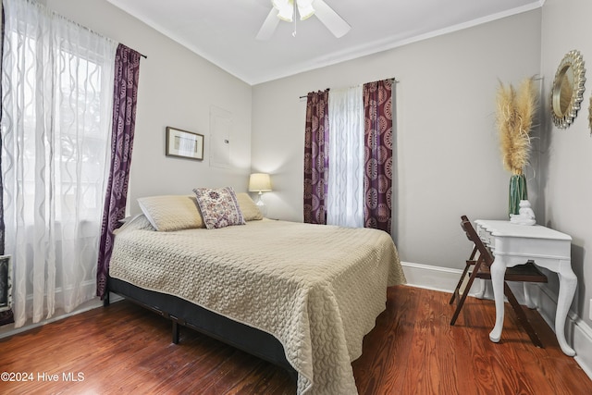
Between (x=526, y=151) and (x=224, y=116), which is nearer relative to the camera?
(x=526, y=151)

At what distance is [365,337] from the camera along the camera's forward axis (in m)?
1.76

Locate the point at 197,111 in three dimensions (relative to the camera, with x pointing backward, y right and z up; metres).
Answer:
(-3.10, -1.20, 1.05)

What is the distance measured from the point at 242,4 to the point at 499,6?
2338 millimetres

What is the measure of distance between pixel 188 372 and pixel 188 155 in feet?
7.39

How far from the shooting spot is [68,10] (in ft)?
6.57

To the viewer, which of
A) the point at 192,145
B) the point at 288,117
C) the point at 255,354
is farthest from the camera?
the point at 288,117

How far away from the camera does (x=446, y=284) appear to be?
103 inches

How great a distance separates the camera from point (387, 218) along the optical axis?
2.83 meters

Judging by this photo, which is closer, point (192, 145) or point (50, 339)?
point (50, 339)

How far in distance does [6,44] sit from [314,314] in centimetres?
256

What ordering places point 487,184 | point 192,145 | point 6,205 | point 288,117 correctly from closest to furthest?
1. point 6,205
2. point 487,184
3. point 192,145
4. point 288,117

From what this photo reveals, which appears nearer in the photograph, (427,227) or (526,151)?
(526,151)

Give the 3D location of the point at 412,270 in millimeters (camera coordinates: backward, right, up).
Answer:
(-2770, 1268, -798)

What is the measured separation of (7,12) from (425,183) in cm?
363

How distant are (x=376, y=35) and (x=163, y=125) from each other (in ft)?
8.24

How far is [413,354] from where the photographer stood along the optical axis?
155 cm

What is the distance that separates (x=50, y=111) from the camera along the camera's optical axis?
1.85m

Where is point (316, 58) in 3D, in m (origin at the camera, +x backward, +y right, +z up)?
(-3.26, 0.27, 1.78)

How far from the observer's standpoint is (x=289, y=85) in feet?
11.9

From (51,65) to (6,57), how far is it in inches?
8.7

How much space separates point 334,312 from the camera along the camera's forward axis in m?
1.09

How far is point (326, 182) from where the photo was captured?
3268 mm
